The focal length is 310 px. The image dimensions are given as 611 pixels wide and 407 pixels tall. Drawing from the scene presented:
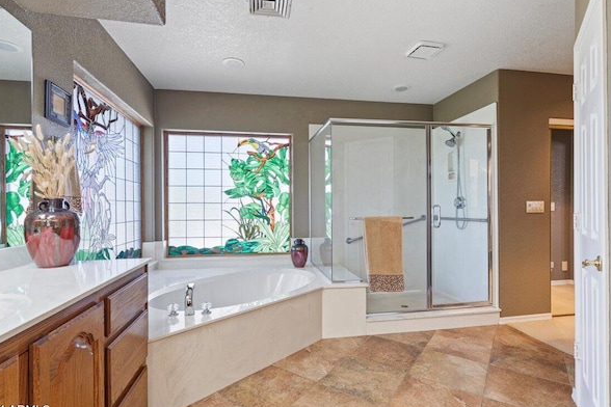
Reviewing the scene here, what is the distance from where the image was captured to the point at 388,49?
2.54 m

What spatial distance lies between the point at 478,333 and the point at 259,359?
1.92m

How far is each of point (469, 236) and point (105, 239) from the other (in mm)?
3311

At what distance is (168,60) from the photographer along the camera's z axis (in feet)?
8.87

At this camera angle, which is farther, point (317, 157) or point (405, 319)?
point (317, 157)

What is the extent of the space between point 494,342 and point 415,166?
65.0 inches

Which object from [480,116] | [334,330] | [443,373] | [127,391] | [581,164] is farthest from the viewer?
[480,116]

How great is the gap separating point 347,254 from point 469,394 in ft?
4.62

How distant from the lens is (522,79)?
9.63 feet

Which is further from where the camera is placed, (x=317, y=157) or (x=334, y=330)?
(x=317, y=157)

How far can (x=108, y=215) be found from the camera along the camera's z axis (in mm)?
2531

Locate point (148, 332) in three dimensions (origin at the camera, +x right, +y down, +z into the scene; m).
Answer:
(-0.81, 0.67, 1.62)

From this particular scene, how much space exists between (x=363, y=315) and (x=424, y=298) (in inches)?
26.7

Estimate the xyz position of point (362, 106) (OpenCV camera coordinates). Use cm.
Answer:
(68, -117, 380)

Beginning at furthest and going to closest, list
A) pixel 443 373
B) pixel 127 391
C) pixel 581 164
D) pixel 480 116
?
pixel 480 116
pixel 443 373
pixel 581 164
pixel 127 391

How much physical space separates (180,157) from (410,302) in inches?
112

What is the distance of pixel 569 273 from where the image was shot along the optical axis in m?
4.24

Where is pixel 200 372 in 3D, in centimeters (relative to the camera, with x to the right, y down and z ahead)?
(-61, 98, 181)

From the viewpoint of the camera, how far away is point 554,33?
2.32 m

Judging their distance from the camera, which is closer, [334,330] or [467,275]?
[334,330]

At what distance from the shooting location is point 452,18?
2108 millimetres

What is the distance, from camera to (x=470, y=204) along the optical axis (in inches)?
125

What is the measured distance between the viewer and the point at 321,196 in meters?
3.32
